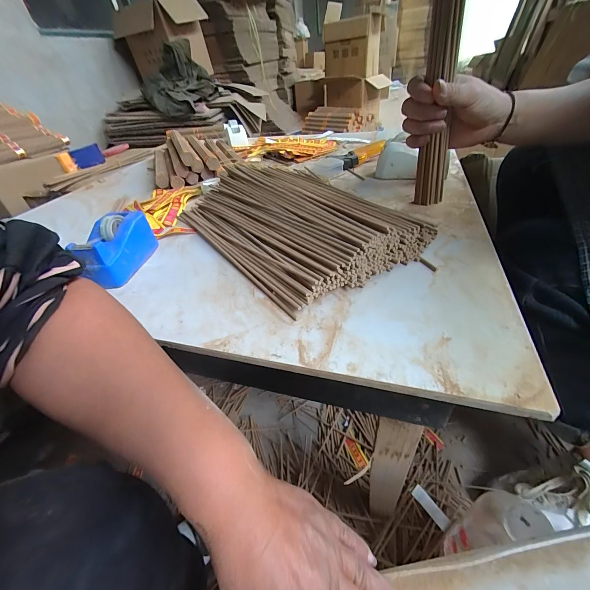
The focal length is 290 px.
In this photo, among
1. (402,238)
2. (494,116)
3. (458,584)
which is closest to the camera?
(458,584)

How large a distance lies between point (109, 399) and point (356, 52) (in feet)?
9.218

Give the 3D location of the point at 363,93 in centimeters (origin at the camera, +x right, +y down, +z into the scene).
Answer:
(57.0, -166.8, 239.2)

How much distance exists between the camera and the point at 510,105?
1.094ft

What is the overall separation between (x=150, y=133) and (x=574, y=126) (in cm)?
198.8

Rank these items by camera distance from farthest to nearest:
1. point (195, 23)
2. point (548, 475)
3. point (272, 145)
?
1. point (195, 23)
2. point (272, 145)
3. point (548, 475)

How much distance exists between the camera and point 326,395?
294mm

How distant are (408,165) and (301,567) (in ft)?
1.689

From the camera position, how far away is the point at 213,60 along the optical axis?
2.032 meters

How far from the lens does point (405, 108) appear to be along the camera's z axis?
0.342 metres

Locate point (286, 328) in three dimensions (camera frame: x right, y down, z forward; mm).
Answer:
(-7, 30, 254)

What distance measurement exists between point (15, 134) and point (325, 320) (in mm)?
1386

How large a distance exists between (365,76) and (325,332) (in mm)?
2655

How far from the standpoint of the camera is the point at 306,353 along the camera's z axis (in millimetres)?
231

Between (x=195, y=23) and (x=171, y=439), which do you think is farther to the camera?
(x=195, y=23)

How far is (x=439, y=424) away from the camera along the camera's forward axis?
270 mm

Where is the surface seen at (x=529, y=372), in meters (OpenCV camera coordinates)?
(0.162, 0.053, 0.200)

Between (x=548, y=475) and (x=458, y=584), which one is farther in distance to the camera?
(x=548, y=475)

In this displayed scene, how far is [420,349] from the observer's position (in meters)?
0.223

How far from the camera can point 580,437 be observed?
1.254 feet

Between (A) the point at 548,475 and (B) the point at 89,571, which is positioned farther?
(A) the point at 548,475

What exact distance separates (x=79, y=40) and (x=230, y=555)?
2.590 m

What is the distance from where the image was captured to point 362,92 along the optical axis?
2413mm
